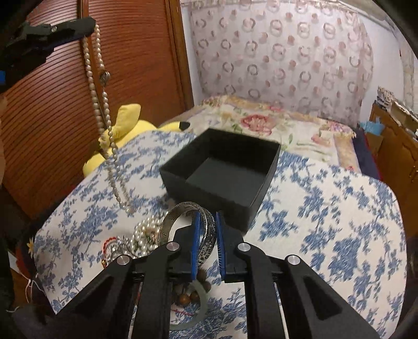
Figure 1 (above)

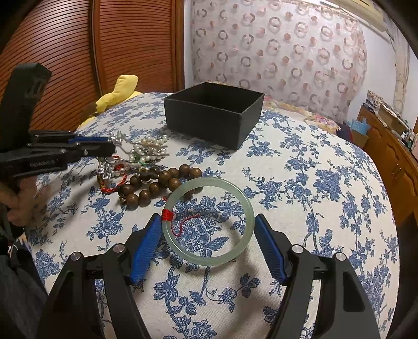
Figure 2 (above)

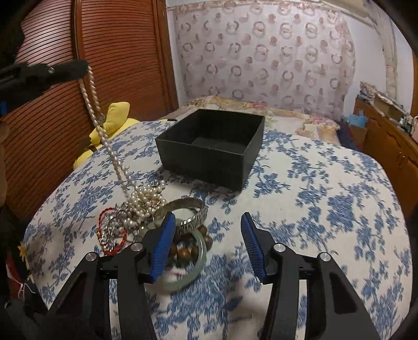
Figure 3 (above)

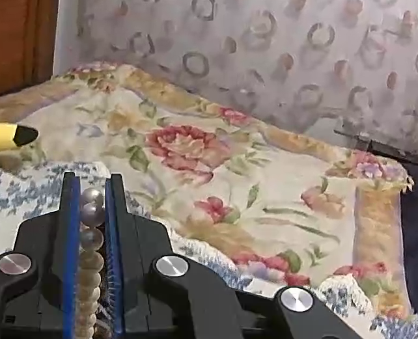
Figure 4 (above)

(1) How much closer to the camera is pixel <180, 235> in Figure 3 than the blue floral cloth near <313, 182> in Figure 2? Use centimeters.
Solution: 3.2
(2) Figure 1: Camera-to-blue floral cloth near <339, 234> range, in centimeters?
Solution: 15.1
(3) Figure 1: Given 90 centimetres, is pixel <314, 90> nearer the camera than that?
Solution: nope
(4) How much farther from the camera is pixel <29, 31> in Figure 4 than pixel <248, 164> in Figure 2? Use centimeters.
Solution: 105.1
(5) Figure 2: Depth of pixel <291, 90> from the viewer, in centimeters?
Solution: 159.7
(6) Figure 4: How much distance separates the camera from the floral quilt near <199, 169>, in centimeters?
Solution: 114.1
